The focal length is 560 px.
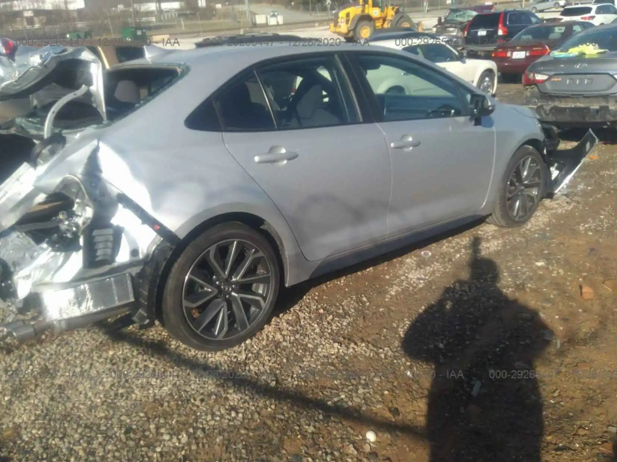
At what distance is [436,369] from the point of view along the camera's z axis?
3.23 meters

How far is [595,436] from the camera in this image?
2678 millimetres

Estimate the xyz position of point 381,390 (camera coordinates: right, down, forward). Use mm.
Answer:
(400, 875, 3066)

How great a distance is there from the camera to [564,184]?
219 inches

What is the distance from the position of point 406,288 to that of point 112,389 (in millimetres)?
2145

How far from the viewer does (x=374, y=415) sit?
2.89 metres

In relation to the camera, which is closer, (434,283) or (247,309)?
(247,309)

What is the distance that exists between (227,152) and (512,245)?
2.77 m

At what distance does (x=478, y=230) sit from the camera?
5124 millimetres

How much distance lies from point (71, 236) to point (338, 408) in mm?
1659

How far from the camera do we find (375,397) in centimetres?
302

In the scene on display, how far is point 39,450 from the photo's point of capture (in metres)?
2.71

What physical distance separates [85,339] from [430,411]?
2215mm

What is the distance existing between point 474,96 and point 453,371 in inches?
88.8

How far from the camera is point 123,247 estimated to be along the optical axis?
116 inches

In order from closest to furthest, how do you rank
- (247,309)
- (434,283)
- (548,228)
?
(247,309) → (434,283) → (548,228)

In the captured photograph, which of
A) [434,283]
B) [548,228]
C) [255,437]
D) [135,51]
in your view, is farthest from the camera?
[135,51]

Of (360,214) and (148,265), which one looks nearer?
(148,265)

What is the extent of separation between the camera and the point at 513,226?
5063 millimetres

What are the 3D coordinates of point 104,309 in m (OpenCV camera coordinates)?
(-1.06, 0.41, 2.89)

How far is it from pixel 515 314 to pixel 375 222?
111cm

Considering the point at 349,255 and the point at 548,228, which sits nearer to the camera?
the point at 349,255

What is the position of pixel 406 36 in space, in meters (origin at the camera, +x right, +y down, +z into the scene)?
(2.38, -4.73, 13.74)
